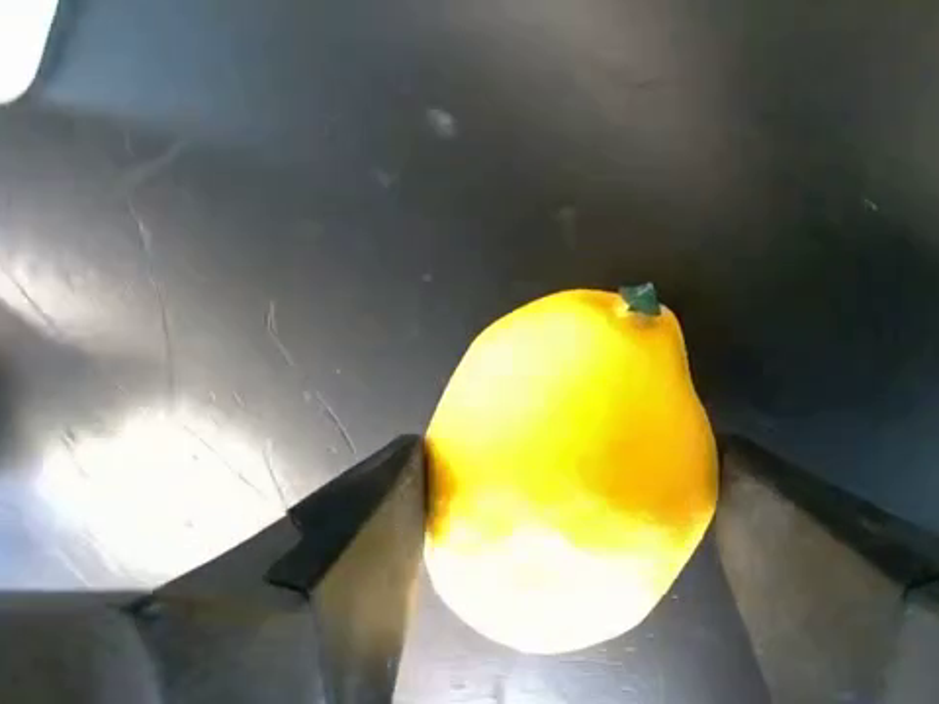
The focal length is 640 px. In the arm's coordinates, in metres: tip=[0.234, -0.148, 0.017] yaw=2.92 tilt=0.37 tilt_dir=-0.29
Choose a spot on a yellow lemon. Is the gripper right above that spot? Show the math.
Yellow lemon: pixel (572, 446)
Where the gripper would land: (575, 468)
Gap right in the image ≈ 0.004 m
Gap up in the image ≈ 0.012 m
Image right, in the arm's axes = (cos(yaw), sin(yaw)) = (cos(2.92), sin(2.92)) = (-0.976, 0.220)
Image up, in the arm's axes = (-sin(yaw), cos(yaw)) = (-0.220, -0.976)
Move = gap right × image right + gap up × image up = 0.004 × (-0.976, 0.220) + 0.012 × (-0.220, -0.976) = (-0.007, -0.011) m
Goal = tip + move = (0.234, -0.148) + (-0.007, -0.011) = (0.227, -0.159) m
Length of the move = √((-0.007)² + (-0.011)²) = 0.013 m
Lined up (within 0.02 m)? 0.013 < 0.02, so yes
